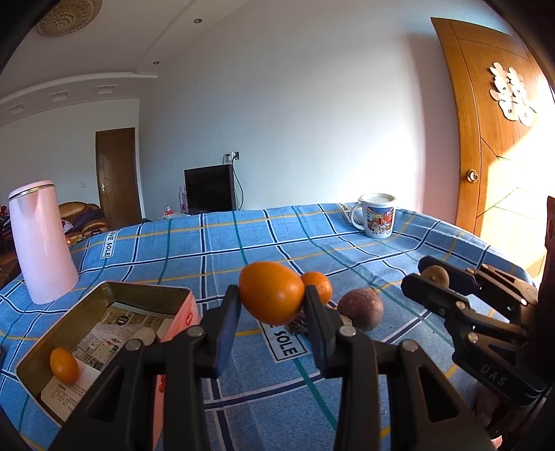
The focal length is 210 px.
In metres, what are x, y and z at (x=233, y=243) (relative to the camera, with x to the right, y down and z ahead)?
(-0.080, 0.012, 0.446)

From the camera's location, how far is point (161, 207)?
10.534ft

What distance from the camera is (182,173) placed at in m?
2.444

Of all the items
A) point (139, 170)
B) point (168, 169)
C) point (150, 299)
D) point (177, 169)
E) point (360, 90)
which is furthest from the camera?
point (139, 170)

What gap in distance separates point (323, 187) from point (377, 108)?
0.639 meters

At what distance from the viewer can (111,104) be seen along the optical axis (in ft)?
8.782

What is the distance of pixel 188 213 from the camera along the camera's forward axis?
88.33 inches

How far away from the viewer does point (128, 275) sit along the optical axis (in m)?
0.328

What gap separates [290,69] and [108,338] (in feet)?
5.701

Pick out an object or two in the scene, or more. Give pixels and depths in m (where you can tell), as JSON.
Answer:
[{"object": "wooden door", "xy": [496, 138]}, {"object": "small orange fruit", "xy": [64, 365]}, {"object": "blue checked tablecloth", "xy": [225, 249], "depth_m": 0.430}, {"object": "kiwi", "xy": [435, 276], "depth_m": 0.117}, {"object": "pink kettle", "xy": [40, 239]}, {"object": "printed mug", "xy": [376, 215], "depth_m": 0.459}]

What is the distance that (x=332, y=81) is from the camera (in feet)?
3.476

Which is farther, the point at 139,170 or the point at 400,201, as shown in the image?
the point at 139,170

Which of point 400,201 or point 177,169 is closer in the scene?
point 400,201

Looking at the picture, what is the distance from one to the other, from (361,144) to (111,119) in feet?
14.662

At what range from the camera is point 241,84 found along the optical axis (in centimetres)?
150.9

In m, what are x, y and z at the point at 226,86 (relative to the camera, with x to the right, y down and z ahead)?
(-0.433, -1.446, 1.625)

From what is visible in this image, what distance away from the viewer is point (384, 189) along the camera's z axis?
1.095 meters

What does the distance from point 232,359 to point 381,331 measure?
16.0 centimetres
